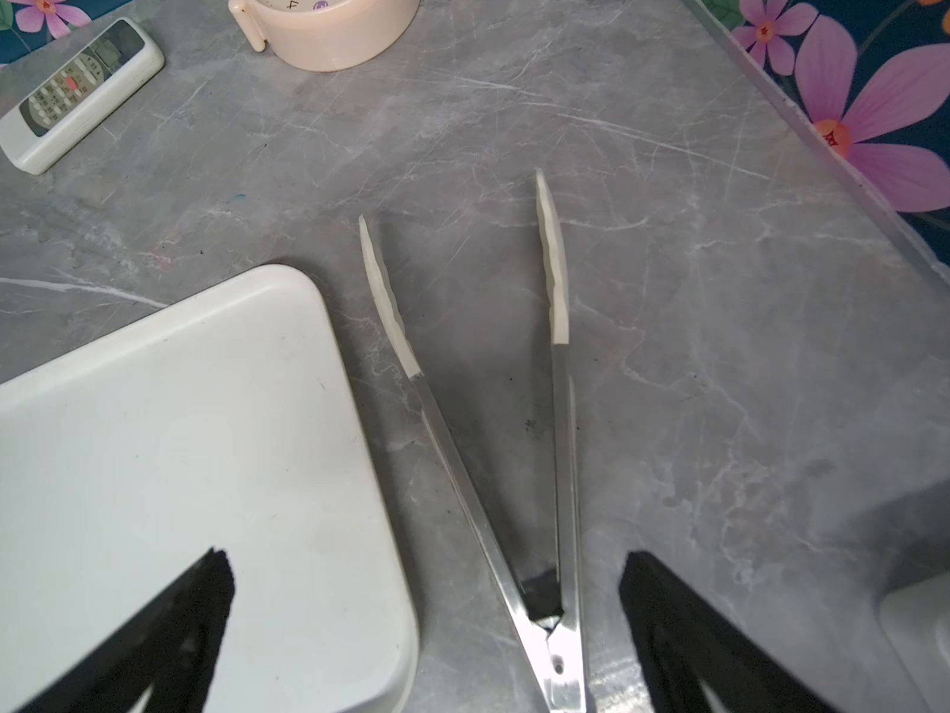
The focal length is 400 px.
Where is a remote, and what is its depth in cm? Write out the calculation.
Pixel: (63, 110)
Edge pixels: (7, 158), (147, 36)
Apparent size = √((147 − 7)² + (158 − 36)²) = 186 px
Real size ≈ 13.3 cm
Depth = focal length × real size / apparent size = 400 × 13.3 / 186 = 28.6 cm
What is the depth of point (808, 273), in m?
0.20
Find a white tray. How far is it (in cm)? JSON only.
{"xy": [31, 511], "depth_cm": 22.8}
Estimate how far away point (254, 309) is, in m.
0.24
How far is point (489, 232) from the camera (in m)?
0.23
